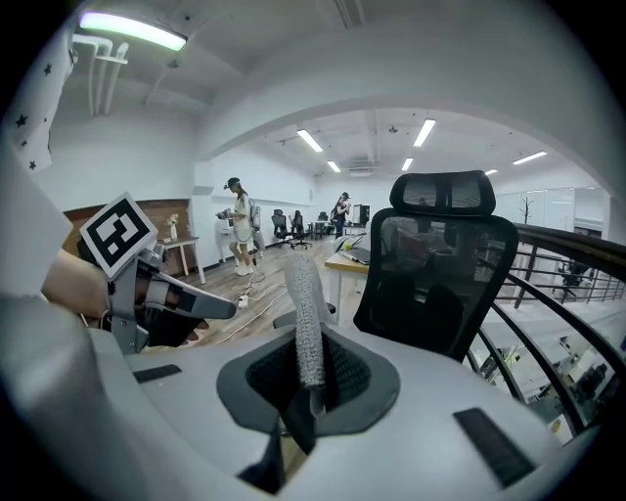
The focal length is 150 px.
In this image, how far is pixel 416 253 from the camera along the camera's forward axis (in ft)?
1.50

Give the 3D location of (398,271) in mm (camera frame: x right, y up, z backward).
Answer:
(307, -69, -498)

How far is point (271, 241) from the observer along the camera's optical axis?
4.47 metres

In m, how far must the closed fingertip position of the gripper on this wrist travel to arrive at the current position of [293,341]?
0.02

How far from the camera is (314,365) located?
66mm

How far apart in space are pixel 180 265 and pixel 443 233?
11.193ft

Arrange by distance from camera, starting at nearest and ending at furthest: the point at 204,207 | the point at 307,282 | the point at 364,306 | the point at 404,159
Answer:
1. the point at 307,282
2. the point at 364,306
3. the point at 204,207
4. the point at 404,159

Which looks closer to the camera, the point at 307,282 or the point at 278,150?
the point at 307,282

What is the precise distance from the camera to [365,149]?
13.680 ft

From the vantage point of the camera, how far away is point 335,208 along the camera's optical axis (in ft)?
11.82

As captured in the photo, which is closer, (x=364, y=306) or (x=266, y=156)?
(x=364, y=306)

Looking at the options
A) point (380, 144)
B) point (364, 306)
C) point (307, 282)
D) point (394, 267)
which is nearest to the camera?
point (307, 282)

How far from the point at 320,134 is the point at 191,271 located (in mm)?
4522

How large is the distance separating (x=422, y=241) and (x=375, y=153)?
17.962ft

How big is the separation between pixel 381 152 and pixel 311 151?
2.38 m

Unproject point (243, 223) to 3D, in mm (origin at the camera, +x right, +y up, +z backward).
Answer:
(-1135, 463, -2179)

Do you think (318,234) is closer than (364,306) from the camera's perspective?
No

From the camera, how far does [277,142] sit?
136.94 inches

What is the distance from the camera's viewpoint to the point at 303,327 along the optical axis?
0.08 meters

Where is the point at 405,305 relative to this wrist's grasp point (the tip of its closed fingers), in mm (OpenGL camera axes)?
(329, -135, -356)

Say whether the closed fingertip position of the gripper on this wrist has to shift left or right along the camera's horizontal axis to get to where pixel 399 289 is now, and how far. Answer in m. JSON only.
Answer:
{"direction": "right", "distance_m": 0.314}

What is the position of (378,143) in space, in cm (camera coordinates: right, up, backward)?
(189.4, 328.9, -364.3)

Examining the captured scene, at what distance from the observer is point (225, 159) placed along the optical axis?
2.56 meters

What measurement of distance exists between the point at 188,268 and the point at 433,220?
3.42 m

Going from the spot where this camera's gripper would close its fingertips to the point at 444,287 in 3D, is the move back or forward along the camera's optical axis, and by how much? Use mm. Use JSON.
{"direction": "forward", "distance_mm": 265}

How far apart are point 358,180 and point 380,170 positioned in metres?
0.96

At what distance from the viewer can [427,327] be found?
391 millimetres
